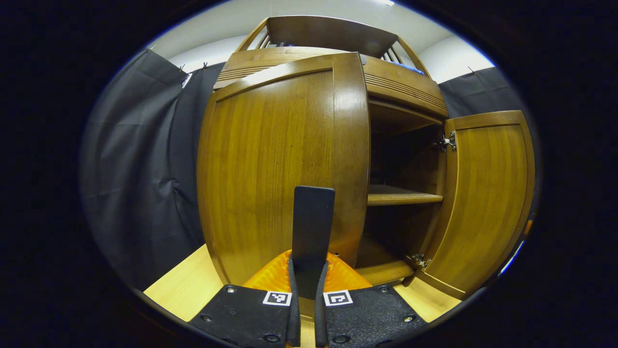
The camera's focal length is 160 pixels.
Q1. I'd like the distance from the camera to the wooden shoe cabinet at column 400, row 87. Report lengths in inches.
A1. 9.4 in.

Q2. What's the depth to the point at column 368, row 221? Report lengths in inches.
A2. 25.6 in.

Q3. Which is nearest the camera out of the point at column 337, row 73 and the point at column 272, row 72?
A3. The point at column 337, row 73.

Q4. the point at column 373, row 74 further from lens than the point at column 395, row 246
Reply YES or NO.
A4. NO.

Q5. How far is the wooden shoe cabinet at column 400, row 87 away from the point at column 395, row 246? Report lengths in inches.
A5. 22.3 in.

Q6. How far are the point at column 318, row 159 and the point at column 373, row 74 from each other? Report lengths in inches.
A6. 10.4 in.

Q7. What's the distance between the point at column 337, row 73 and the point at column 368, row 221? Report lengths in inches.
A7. 26.8 in.

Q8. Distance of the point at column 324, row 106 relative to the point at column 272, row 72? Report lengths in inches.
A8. 4.4 in.

